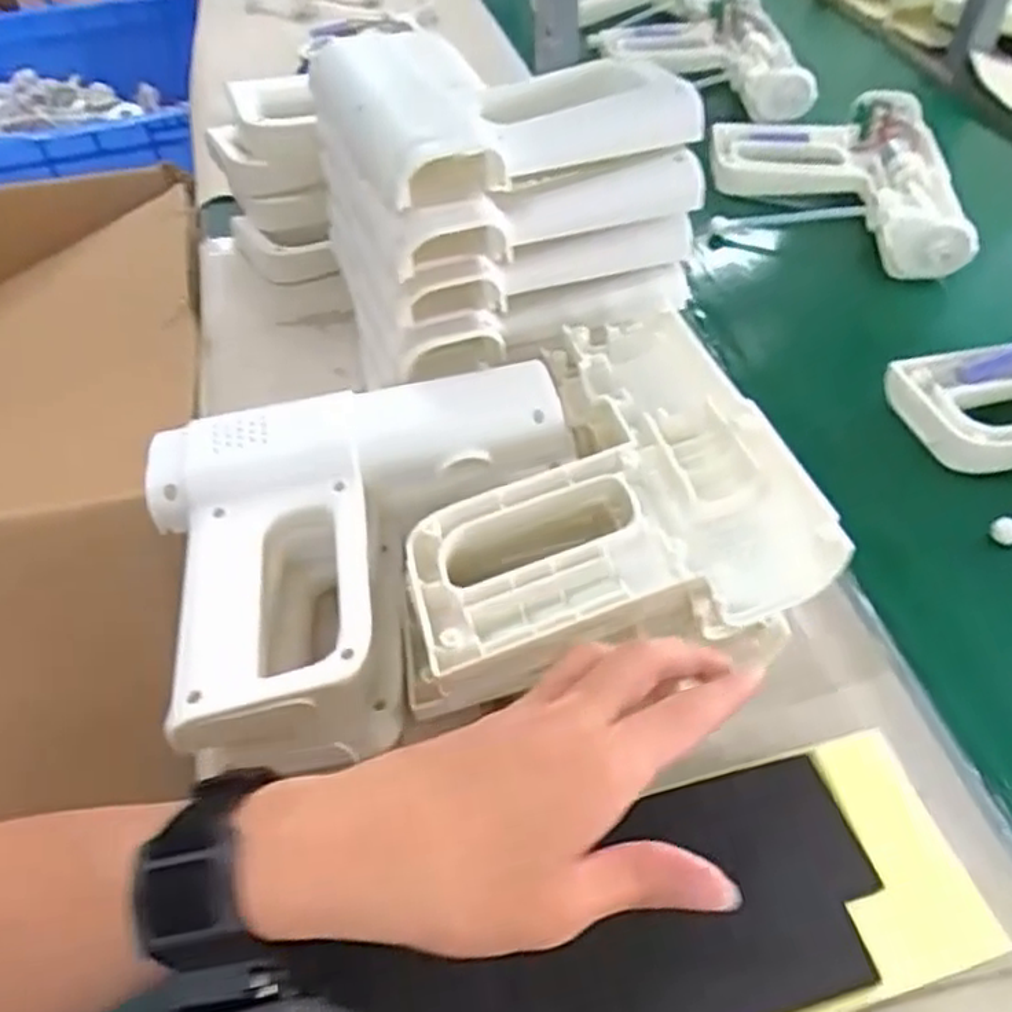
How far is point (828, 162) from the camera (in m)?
0.685
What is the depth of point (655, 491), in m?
0.398
